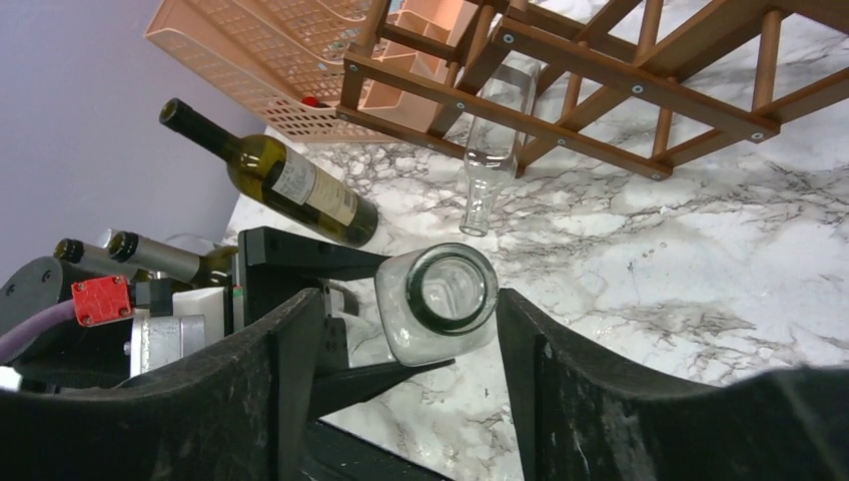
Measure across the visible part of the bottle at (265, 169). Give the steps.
True size ≈ 28.9 cm
Endpoints: (162, 109), (373, 233)
Size in pixels = sqrt((373 - 162)^2 + (233 - 109)^2) = 245 px
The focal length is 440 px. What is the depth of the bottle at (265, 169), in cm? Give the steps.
Depth = focal length * true size / size in pixels = 440 * 28.9 / 245 = 51.9 cm
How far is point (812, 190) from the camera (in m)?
0.37
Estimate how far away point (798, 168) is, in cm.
38.3
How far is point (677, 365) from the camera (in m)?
0.38
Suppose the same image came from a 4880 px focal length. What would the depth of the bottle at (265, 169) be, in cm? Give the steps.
Depth = focal length * true size / size in pixels = 4880 * 28.9 / 245 = 575.6 cm
